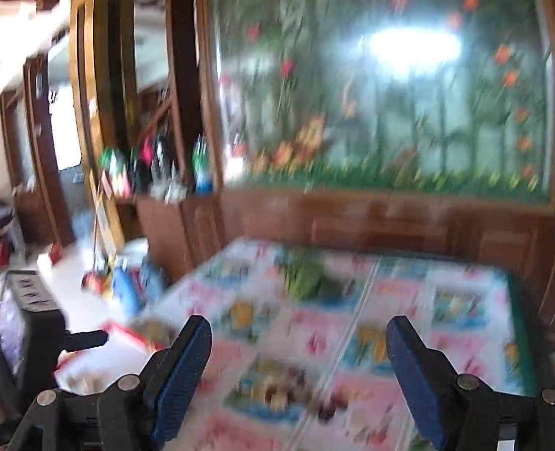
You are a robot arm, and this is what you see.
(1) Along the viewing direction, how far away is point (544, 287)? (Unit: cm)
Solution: 106.6
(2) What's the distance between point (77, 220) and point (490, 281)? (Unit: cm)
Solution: 420.6
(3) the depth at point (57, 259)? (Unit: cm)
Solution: 278.3
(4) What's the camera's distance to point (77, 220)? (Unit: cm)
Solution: 343.0
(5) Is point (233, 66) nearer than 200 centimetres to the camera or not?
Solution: Yes.
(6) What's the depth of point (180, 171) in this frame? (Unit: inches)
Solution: 72.5
